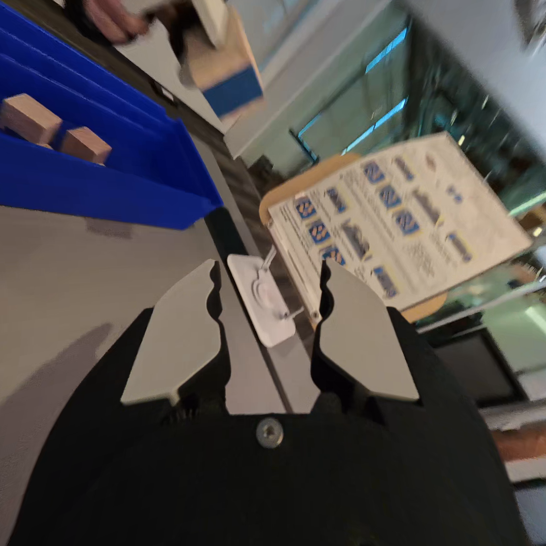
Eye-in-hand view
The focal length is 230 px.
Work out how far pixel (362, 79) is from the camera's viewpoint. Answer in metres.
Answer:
3.650 m
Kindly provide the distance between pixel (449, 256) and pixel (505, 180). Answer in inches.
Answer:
171.9 in
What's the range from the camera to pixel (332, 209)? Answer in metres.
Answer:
0.440 m
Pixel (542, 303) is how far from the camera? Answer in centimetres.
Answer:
341.0 cm
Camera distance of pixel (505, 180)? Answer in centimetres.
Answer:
327.5 cm
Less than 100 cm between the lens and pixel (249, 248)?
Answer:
yep
